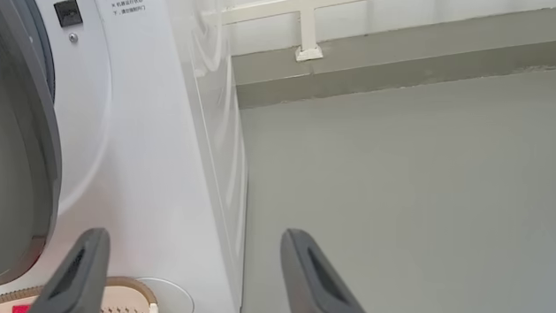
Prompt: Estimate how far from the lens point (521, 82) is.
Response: 1.227 metres

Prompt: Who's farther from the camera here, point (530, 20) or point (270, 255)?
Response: point (530, 20)

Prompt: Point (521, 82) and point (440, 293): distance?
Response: 0.762 metres

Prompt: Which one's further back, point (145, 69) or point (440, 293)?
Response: point (440, 293)

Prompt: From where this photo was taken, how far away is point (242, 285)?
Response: 0.695 metres

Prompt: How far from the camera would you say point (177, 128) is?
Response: 0.432 metres

